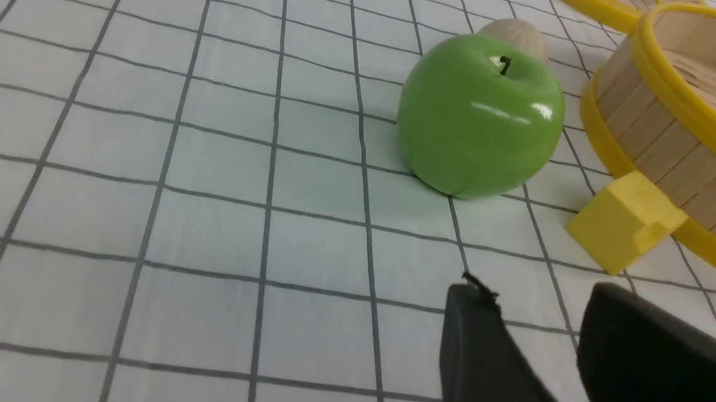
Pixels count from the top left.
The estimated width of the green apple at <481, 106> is 3.0 inches.
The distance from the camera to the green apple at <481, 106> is 10.0 inches.
